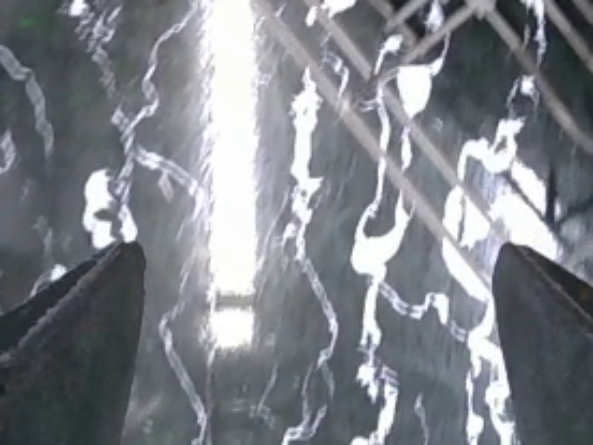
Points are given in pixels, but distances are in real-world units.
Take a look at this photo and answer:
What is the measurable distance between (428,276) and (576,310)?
0.860 feet

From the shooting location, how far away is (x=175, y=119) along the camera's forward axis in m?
0.379

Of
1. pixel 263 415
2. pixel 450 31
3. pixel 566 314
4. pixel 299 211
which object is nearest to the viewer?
pixel 566 314

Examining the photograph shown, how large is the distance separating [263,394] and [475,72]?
0.605ft

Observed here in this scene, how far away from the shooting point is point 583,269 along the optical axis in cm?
35.0

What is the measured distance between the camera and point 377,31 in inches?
13.43

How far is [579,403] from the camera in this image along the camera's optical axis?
0.335 ft

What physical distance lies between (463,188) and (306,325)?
0.325ft

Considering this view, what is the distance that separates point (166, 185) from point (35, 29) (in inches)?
3.69

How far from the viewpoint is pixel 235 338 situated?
406 mm

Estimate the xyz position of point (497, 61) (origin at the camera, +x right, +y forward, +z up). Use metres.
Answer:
(0.081, 0.332, 0.065)

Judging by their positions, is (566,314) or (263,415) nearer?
(566,314)

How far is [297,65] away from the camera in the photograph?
0.356 m

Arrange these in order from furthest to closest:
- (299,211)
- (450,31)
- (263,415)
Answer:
(263,415)
(299,211)
(450,31)

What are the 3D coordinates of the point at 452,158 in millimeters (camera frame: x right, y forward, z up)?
(65, 350, 27)

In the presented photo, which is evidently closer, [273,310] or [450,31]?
[450,31]

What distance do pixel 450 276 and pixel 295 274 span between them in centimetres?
7.0

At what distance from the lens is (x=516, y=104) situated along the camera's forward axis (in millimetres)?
335

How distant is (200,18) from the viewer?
0.361 metres

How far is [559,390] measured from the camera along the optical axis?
0.359ft

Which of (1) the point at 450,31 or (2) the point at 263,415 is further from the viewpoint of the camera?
(2) the point at 263,415

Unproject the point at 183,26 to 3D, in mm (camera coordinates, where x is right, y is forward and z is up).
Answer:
(-49, 364, 86)

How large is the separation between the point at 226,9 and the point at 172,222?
103 millimetres
